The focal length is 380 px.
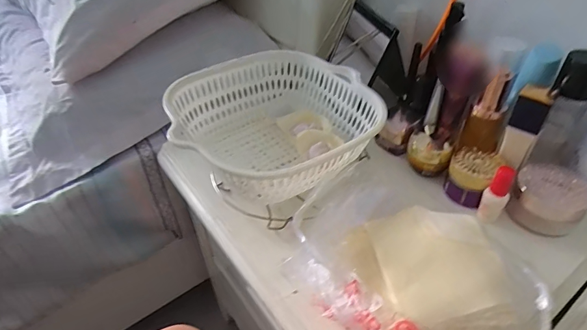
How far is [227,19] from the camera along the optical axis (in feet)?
2.322

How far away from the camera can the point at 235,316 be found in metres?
0.754

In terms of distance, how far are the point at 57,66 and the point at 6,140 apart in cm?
16.7

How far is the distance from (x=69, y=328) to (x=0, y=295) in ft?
0.474

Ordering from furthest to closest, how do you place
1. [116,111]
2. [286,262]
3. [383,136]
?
[116,111] > [383,136] > [286,262]

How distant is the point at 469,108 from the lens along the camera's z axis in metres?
0.448

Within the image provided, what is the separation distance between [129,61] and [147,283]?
15.90 inches

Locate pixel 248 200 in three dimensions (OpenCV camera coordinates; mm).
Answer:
(-48, 37, 408)

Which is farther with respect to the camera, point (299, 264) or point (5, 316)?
point (5, 316)

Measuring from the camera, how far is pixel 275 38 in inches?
31.24

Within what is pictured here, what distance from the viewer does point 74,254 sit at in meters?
0.557

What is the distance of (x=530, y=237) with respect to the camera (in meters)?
0.401

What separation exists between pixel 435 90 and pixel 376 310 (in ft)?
0.891

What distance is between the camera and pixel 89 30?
54.2cm

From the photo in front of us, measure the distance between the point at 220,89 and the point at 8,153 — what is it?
35.2 centimetres

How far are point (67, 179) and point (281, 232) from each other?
0.330 metres

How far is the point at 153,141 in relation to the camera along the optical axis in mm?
599

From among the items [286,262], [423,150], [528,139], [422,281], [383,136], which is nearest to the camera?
[422,281]

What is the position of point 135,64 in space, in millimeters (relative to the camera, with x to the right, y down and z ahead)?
(-251, -159, 611)

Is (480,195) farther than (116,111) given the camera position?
No

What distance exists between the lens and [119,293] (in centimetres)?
69.2

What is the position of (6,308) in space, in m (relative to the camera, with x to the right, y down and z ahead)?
(-0.405, 0.203, 0.541)
